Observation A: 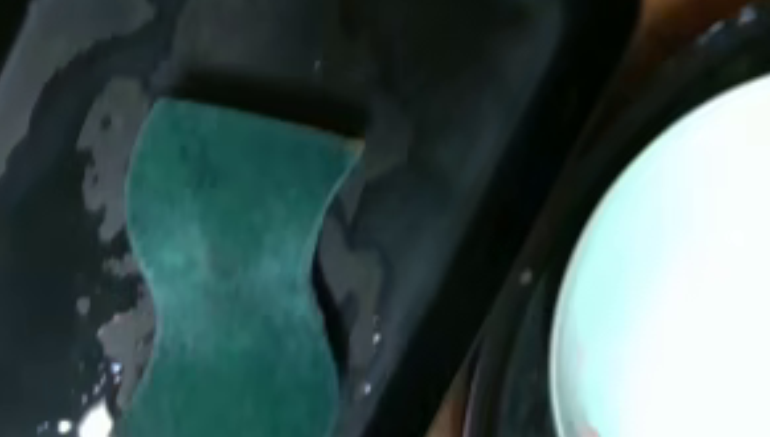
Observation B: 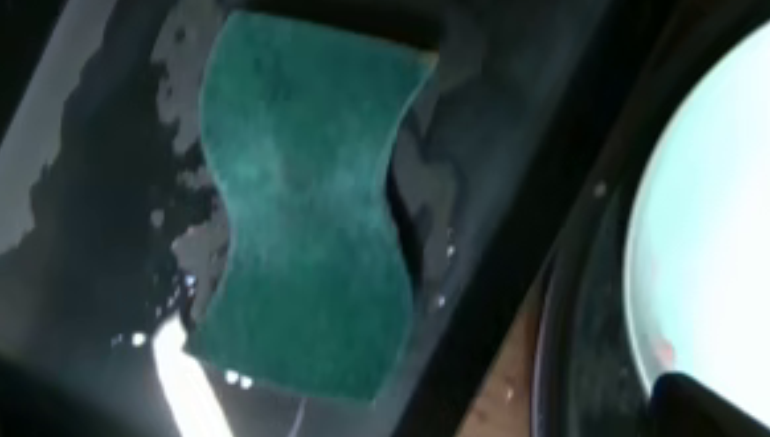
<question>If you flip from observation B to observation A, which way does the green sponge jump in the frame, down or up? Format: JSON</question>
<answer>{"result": "down"}</answer>
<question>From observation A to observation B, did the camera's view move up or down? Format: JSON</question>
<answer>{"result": "down"}</answer>
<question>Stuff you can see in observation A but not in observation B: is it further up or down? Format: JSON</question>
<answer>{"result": "up"}</answer>
